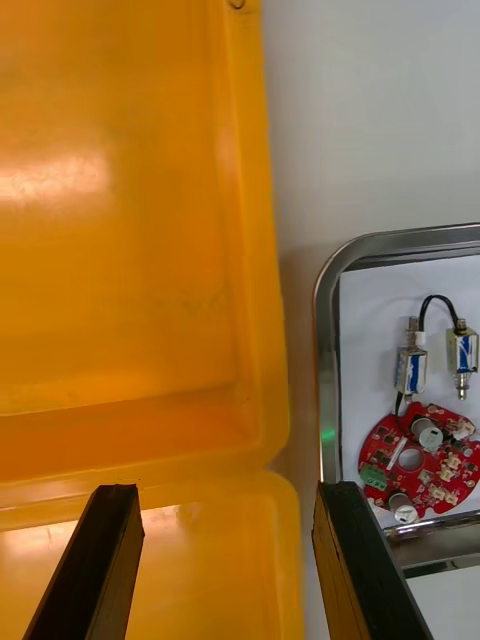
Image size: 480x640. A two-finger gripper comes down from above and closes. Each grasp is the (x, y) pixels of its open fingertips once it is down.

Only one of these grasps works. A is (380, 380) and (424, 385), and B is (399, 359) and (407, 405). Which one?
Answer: A

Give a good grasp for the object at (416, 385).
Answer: [[383, 350], [435, 355]]

